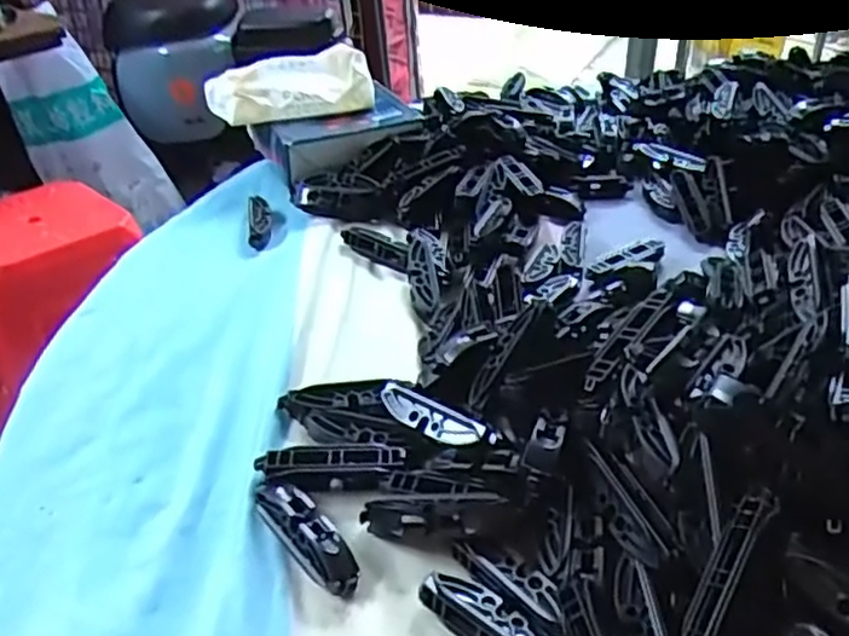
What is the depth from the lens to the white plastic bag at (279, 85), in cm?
75.2
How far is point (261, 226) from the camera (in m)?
0.668
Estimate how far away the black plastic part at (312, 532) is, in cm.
38.6
